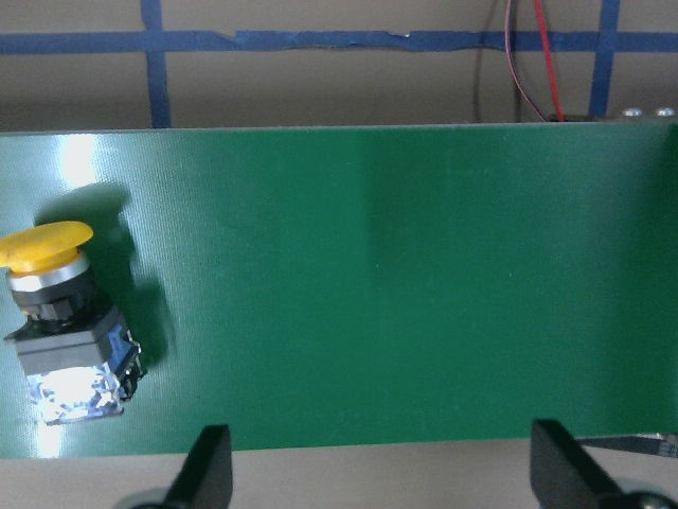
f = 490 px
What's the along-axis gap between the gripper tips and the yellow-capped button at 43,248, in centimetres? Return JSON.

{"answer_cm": 3.2}

